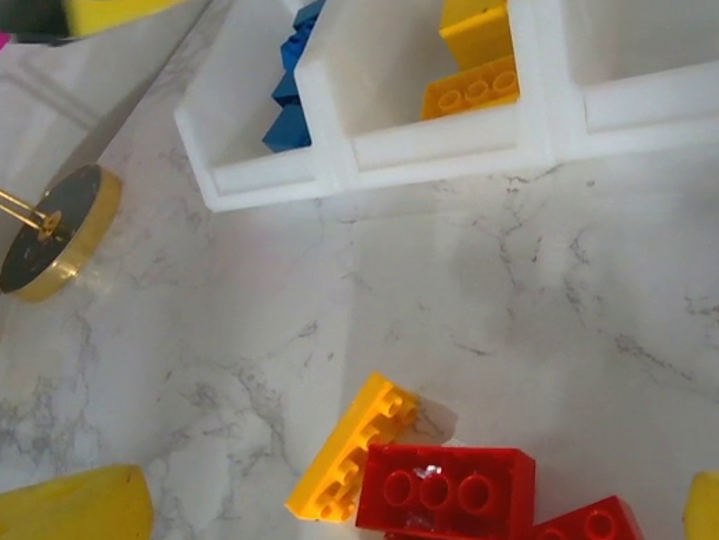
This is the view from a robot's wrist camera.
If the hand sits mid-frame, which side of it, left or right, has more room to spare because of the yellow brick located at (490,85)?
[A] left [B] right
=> [A]
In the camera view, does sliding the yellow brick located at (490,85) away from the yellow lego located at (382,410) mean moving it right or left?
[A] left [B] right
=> [B]
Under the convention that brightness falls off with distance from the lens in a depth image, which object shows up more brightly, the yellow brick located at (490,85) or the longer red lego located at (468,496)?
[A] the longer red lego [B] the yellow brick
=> [A]
